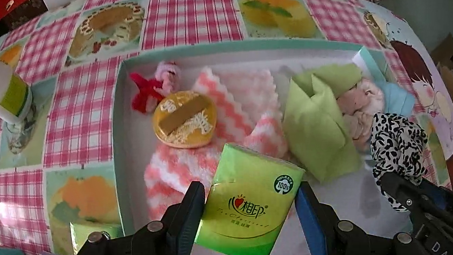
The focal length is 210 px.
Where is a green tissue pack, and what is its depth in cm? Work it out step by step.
Position in the image: (249, 205)
Edge pixels: (208, 192), (286, 218)
Span in pixels = √((286 − 208)² + (218 − 192)²) = 82 px
Real span ≈ 4.5 cm
Depth = focal length × real span / span in pixels = 210 × 4.5 / 82 = 11.5 cm
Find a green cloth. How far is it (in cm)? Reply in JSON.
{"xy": [318, 120], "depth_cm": 16.5}
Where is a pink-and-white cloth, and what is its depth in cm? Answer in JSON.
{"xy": [235, 99], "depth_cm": 19.1}
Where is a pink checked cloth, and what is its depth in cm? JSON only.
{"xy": [194, 10], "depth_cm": 24.3}
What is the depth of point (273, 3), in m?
0.273
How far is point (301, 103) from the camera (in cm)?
17.5
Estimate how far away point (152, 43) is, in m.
0.212
